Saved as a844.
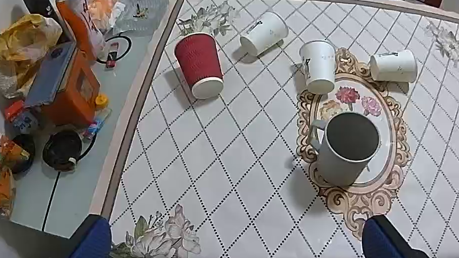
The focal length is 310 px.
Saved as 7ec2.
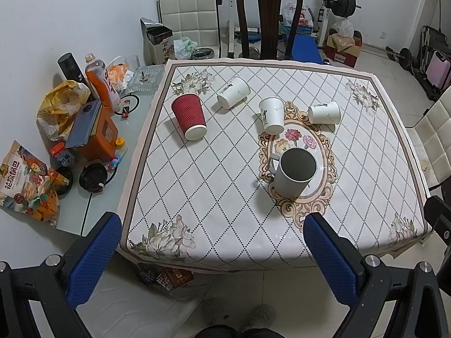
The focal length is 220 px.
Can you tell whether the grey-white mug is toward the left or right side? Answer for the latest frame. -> right
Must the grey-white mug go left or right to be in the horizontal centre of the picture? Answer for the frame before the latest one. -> left
